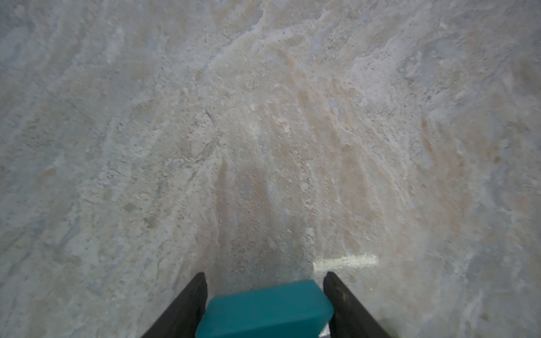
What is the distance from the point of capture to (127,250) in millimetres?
101

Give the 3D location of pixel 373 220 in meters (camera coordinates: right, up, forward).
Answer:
(0.063, -0.030, 0.117)

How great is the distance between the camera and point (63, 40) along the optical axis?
10.8 cm

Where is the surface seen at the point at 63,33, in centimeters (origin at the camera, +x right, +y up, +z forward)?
(-12.1, 7.4, 10.9)

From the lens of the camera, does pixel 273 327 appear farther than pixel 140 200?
No

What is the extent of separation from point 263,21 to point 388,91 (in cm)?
9.2

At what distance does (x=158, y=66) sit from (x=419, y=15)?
17.6 cm

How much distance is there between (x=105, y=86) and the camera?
108mm

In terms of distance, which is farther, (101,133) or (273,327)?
(101,133)

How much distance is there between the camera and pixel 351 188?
11.8cm

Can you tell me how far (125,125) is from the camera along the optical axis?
107 mm

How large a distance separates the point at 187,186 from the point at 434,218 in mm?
154

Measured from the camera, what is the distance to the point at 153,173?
0.348 ft

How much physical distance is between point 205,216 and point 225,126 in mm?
51

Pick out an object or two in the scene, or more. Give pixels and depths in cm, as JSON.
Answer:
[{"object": "small matte teal block", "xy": [266, 307], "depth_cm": 8.5}]

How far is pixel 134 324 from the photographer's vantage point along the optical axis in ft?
0.320

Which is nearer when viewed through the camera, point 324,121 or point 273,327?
point 273,327

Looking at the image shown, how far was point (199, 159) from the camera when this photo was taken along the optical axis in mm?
110
